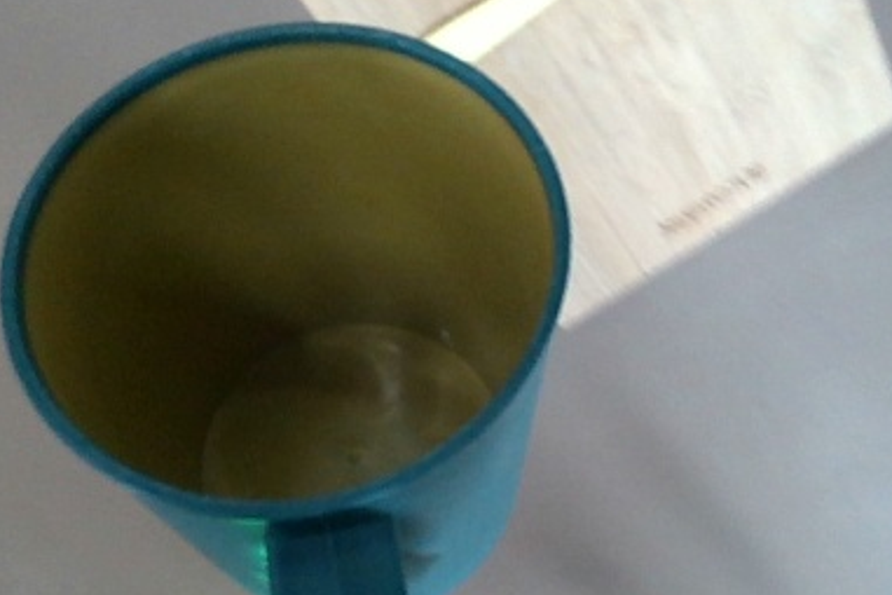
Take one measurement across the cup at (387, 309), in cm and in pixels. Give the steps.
Actual size ≈ 7.4 cm
Edge pixels: (146, 504), (556, 173)
Size in the image = √((556 − 146)² + (504 − 173)²) = 527 px
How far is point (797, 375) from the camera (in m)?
0.662
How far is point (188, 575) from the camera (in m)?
0.701
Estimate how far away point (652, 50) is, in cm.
48.2
